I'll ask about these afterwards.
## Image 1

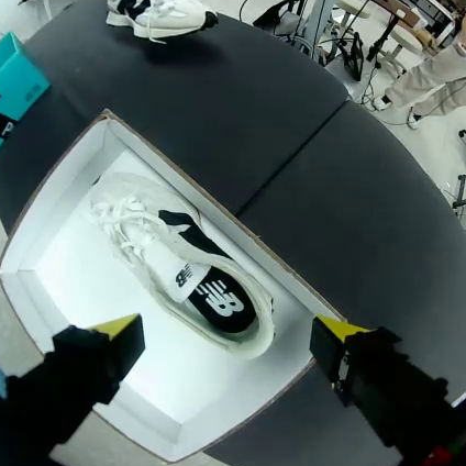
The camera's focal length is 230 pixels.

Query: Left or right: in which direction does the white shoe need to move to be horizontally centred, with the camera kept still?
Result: right
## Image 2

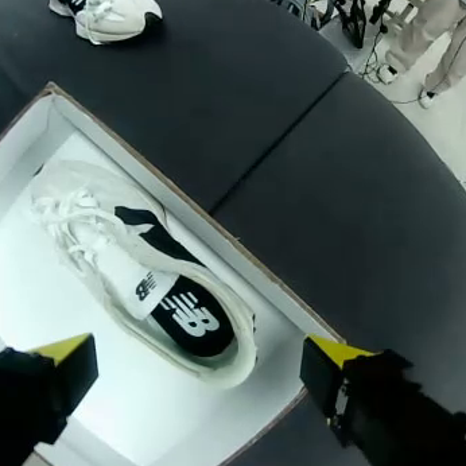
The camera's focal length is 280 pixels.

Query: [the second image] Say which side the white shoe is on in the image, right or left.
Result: right
